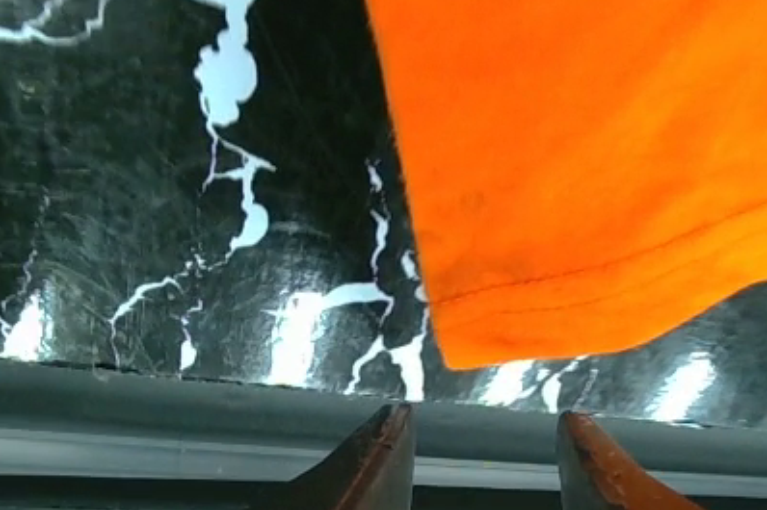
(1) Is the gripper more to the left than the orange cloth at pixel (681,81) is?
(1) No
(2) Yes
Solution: (2) Yes
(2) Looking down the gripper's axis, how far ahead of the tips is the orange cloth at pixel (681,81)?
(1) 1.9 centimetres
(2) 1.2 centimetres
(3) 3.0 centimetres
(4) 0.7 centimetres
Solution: (3) 3.0 centimetres
